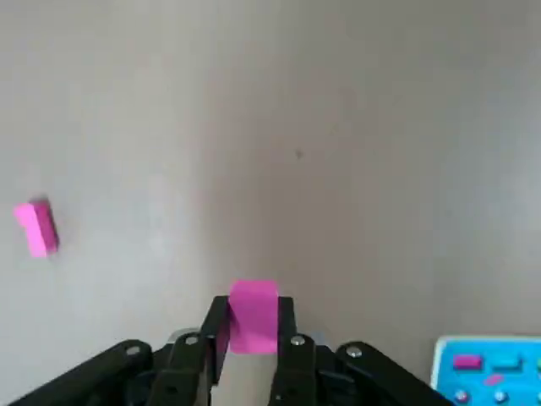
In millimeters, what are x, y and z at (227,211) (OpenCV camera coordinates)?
(-33, 3, 247)

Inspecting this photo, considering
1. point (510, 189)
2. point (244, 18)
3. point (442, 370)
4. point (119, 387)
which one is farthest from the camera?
point (442, 370)

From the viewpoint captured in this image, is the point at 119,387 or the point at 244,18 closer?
the point at 119,387

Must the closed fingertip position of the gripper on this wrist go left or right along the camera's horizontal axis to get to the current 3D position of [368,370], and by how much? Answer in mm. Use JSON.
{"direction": "right", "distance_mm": 36}

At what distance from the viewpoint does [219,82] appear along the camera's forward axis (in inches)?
9.08

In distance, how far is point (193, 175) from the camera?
24.2 centimetres

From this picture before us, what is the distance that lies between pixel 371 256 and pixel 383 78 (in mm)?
133

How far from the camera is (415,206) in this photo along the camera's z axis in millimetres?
250

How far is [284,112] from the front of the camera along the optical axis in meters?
0.235

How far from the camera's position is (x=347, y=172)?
0.244 m

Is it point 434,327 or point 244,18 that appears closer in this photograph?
point 244,18

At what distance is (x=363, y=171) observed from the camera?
0.244 meters

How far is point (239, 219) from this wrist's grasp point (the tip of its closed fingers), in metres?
0.103

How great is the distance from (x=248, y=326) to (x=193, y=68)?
0.178 meters

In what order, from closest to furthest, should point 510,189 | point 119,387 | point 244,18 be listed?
1. point 119,387
2. point 244,18
3. point 510,189

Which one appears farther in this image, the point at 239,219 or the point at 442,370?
the point at 442,370

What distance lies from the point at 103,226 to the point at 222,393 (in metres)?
0.169

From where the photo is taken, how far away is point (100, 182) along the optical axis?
241mm

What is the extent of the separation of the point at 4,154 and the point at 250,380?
0.256 m

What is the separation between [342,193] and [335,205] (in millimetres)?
11

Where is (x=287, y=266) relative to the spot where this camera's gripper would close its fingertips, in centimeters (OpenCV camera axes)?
(2.1, -0.5, 10.0)

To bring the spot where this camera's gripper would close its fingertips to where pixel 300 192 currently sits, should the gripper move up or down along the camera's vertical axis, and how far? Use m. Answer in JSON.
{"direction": "up", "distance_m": 0.062}

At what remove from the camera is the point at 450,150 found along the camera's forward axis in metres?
0.243

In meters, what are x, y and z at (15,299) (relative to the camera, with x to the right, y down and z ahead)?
(-0.201, 0.072, 0.255)

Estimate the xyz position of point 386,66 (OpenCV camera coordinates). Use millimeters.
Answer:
(81, -100, 231)

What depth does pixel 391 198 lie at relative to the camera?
248 mm

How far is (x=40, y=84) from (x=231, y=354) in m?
0.247
